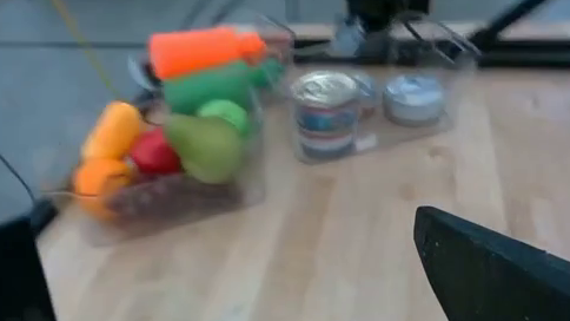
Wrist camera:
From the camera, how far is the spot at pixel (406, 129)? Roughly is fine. 53 centimetres
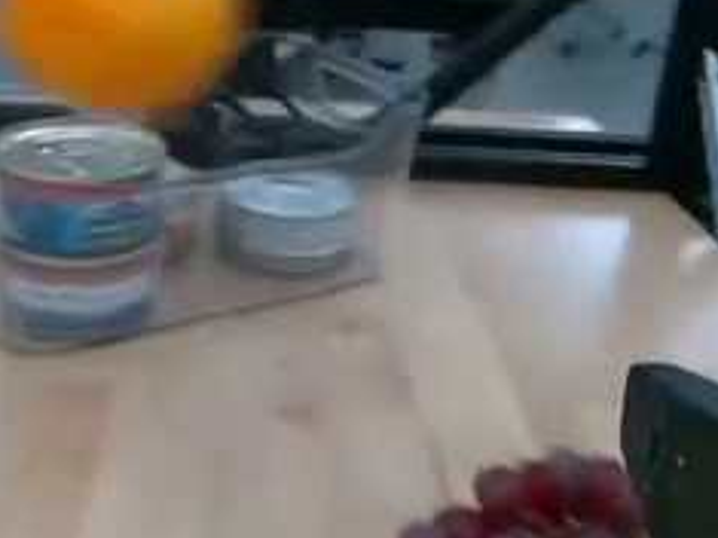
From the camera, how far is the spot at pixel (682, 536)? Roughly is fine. 10 centimetres
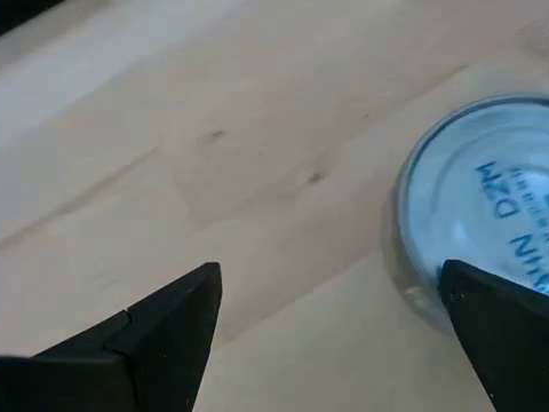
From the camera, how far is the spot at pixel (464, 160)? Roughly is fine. 12 centimetres
